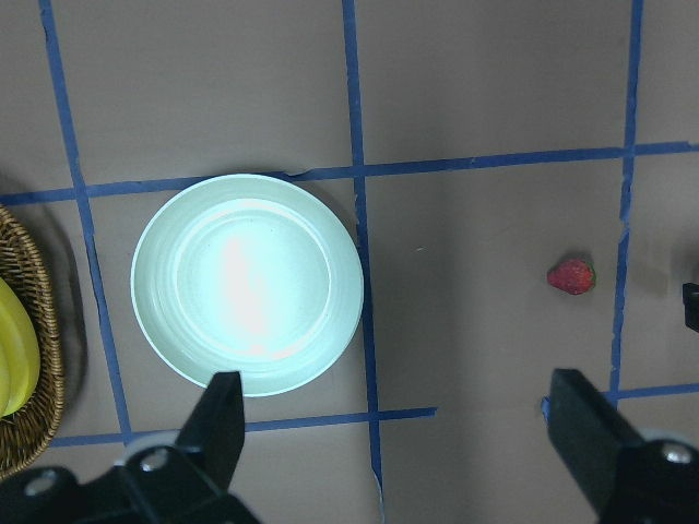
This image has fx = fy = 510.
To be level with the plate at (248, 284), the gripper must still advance 11.4 in.
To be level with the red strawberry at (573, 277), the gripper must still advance 11.4 in.
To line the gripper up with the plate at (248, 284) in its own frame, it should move 4.6 in left and 1.7 in down.
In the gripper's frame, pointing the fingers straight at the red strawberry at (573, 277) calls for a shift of 6.7 in right and 1.4 in down.
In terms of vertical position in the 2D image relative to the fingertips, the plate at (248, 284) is further up.
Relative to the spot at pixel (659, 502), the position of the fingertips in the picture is higher.
